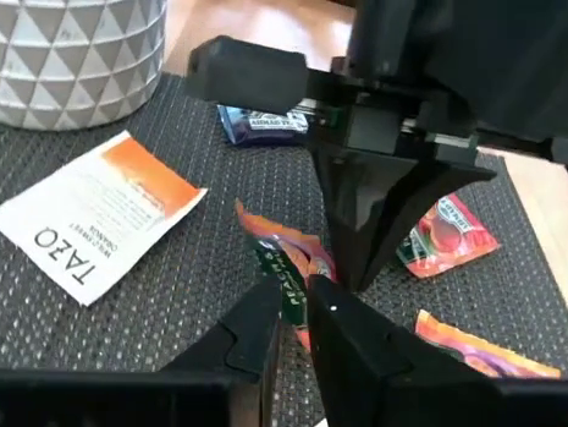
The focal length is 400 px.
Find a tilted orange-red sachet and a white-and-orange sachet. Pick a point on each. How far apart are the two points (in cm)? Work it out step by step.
Tilted orange-red sachet: at (282, 259), depth ≈ 18.7 cm
White-and-orange sachet: at (100, 211), depth ≈ 19.7 cm
Gap in the image plane ≈ 9.3 cm
Depth gap = 19.7 − 18.7 = 1.0 cm
Straight-line distance = √(gap in the image plane² + depth gap²) = √(9.3² + 1.0²) = 9.4 cm
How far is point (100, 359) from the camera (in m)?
0.162
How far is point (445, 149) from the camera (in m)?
0.165
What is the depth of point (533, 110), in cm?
11.0
